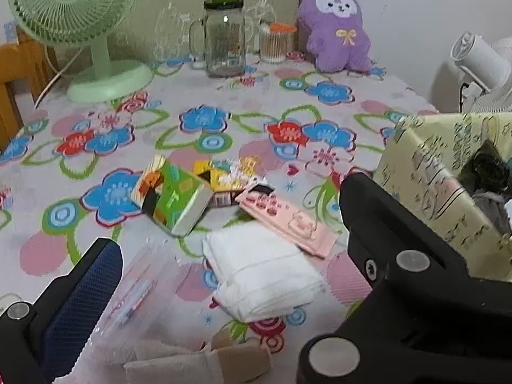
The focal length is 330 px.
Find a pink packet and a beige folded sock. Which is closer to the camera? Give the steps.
Pink packet: at (285, 217), depth ≈ 27.5 cm
Beige folded sock: at (194, 362), depth ≈ 16.6 cm
Comparison: 16.6 < 27.5
Closer: beige folded sock
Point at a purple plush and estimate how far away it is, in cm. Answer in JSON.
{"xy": [335, 24], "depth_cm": 59.5}
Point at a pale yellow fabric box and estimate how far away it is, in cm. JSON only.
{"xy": [424, 169], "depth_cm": 22.2}
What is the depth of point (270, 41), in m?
0.635
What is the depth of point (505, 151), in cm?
30.5
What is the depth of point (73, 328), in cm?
7.1
